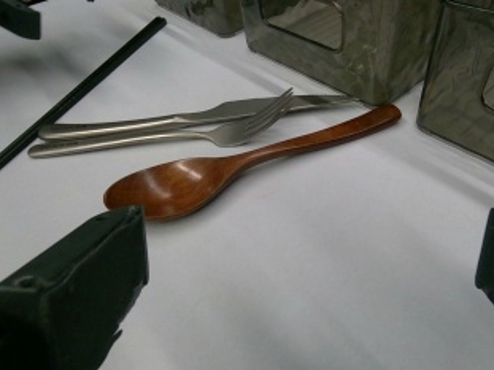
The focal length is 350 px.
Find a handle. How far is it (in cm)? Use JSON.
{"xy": [385, 115], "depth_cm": 21.9}
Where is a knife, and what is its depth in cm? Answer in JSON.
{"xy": [232, 110], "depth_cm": 24.4}
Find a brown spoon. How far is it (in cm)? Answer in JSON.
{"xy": [173, 186], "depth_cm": 19.2}
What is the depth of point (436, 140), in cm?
20.6
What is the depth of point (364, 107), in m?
0.23
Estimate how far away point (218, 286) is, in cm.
16.1
